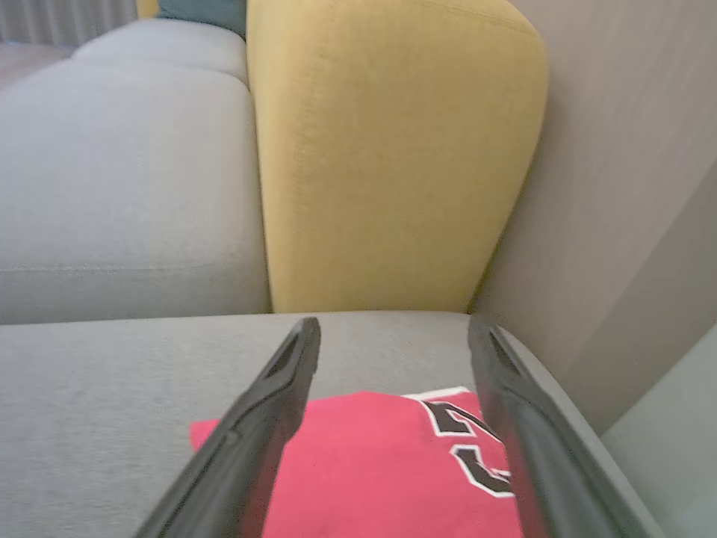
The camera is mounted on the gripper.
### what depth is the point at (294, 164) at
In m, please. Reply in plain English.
The depth of the point at (294, 164) is 0.409 m.

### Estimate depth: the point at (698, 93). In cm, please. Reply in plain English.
Along the camera's viewing axis, the point at (698, 93) is 26.3 cm out.

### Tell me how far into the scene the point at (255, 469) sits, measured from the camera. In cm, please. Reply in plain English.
The depth of the point at (255, 469) is 6.5 cm.

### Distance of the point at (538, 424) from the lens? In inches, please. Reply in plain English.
Looking through the camera, the point at (538, 424) is about 2.7 in away.

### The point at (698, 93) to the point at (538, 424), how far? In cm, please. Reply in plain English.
Measured point to point, the point at (698, 93) and the point at (538, 424) are 34.1 cm apart.

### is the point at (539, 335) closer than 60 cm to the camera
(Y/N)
Y

